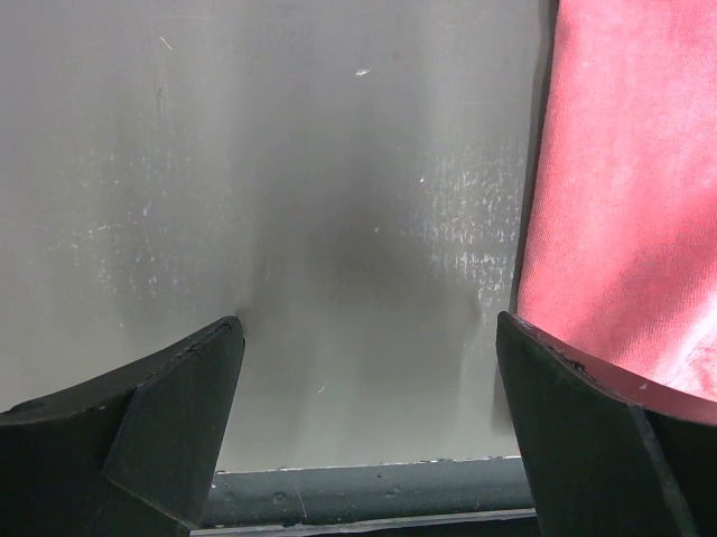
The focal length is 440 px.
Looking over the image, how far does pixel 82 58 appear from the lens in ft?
0.432

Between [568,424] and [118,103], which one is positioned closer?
[568,424]

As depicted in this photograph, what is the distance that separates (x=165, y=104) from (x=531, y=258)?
0.132 meters

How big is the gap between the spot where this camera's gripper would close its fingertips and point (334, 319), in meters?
0.013

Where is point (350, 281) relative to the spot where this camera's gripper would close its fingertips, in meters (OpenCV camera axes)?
(-0.006, -0.015, 0.005)

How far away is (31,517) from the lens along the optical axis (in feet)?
0.204

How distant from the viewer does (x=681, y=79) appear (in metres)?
0.144

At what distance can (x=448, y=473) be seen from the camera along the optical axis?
0.624ft

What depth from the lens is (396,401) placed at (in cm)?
16.5

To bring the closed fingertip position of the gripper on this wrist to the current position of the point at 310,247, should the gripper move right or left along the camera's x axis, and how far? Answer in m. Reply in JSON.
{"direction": "left", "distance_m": 0.019}

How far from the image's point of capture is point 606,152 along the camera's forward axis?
0.146m

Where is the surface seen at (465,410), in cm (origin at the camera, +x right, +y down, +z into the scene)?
(3.9, 5.4, 16.9)

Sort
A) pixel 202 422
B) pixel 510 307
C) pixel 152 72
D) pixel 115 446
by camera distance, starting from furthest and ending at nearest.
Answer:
pixel 510 307 → pixel 152 72 → pixel 202 422 → pixel 115 446

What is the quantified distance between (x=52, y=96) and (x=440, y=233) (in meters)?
0.131

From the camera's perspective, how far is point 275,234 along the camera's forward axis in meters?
0.148

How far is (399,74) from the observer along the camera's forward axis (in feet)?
0.466

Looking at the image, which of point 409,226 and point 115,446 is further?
point 409,226

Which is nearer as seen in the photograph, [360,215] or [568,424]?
[568,424]

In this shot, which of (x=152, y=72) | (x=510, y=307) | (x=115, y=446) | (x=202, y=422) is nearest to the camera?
(x=115, y=446)

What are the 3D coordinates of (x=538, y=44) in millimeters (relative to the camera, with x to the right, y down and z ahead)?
(58, -75, 145)

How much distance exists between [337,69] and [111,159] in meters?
0.078

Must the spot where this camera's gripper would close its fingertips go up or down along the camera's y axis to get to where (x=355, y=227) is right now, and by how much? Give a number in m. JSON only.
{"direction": "up", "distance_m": 0.033}

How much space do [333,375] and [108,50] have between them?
0.128 meters

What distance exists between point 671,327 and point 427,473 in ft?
0.368

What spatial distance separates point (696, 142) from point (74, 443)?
0.190 m

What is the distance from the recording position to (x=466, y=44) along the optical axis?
143mm

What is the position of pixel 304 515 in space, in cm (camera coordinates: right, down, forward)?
(-2.6, 10.6, 18.8)
